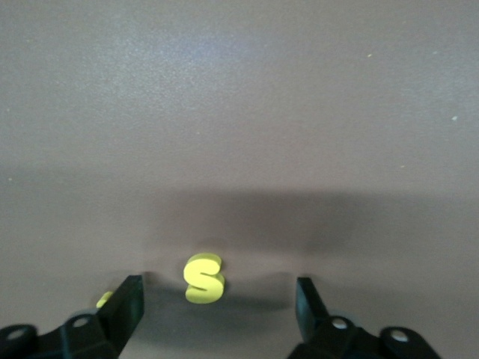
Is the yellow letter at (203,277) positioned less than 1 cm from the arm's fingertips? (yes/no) no
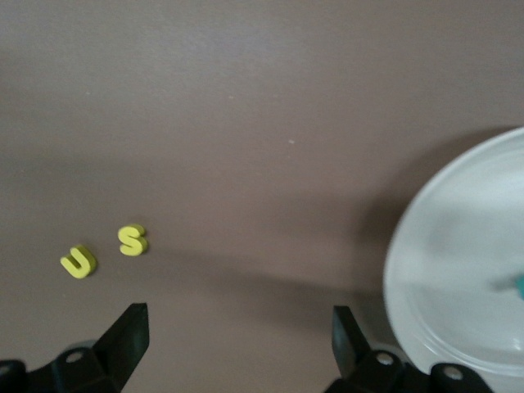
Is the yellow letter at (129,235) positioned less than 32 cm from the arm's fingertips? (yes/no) yes
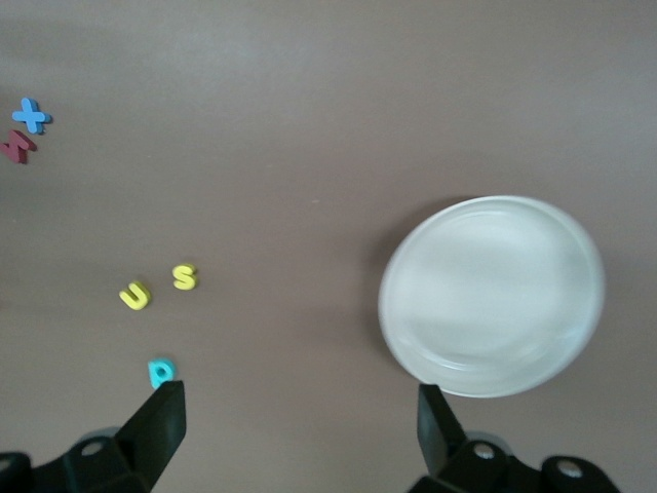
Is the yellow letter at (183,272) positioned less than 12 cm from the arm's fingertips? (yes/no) no
